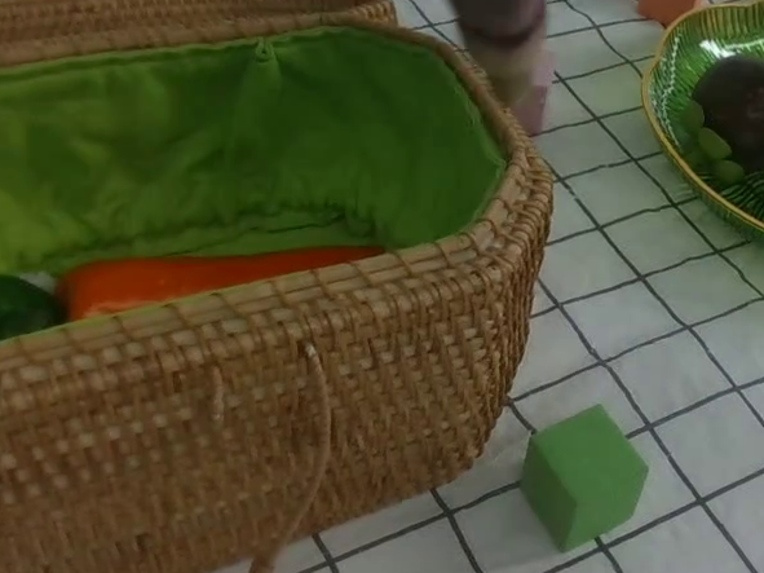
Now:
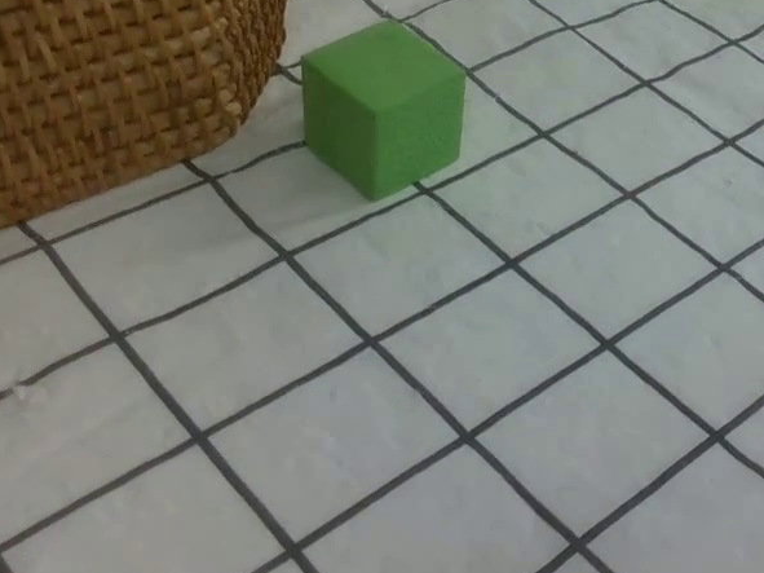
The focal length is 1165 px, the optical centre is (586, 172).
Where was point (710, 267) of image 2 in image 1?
out of view
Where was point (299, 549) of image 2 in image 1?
out of view
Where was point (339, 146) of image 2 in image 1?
[544, 503]
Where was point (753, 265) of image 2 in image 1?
out of view
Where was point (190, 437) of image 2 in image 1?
out of view
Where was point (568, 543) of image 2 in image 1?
out of view
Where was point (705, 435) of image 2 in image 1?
out of view
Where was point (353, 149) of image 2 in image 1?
[555, 511]
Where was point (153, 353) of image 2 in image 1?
out of view
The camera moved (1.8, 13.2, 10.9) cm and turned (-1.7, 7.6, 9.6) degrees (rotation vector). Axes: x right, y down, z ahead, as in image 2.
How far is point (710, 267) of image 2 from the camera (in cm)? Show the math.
Same point in image 1: out of view, so can't triangulate
Depth ≈ 34.8 cm
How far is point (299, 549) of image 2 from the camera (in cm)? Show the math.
Same point in image 1: out of view, so can't triangulate
Depth ≈ 26.1 cm
